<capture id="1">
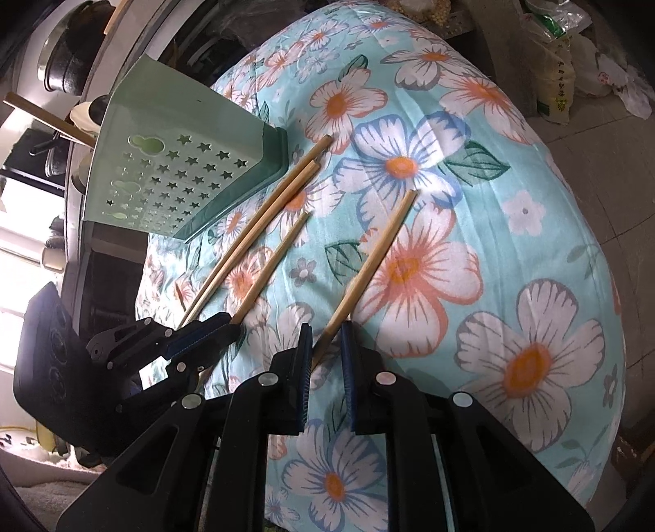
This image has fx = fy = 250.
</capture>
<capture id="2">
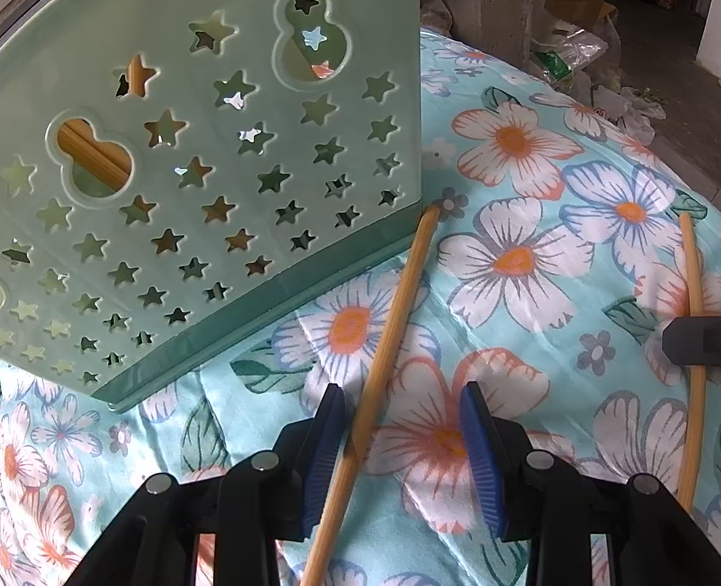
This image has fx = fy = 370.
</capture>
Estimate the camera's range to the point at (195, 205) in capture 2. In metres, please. Approx. 0.095 m.
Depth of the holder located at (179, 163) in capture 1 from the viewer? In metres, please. Approx. 0.151 m.
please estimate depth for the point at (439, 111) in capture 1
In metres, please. Approx. 0.100 m.
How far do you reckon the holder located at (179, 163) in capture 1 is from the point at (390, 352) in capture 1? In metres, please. Approx. 0.183 m.
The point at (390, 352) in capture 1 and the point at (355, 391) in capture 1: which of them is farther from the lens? The point at (390, 352) in capture 1.
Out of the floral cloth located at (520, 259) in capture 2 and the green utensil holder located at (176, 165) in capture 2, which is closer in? The green utensil holder.
